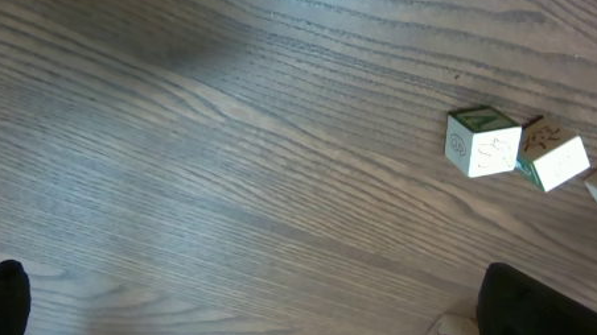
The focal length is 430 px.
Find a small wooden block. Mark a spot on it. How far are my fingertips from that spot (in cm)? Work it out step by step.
Where the fingertips would meet: pixel (243, 285), depth ≈ 9.5 cm
Small wooden block: pixel (552, 161), depth ≈ 26.0 cm
Forward = object depth - fingertip depth = 26.0 - 9.5 = 16.5 cm
Right of the fingertips ≈ 18.8 cm
Down from the fingertips ≈ -1.7 cm
Total distance = √(forward² + right² + down²) = √(16.5² + 18.8² + (-1.7)²) = 25.1 cm
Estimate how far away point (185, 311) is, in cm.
32.3
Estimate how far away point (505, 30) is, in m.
0.25
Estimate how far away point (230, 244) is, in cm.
29.9
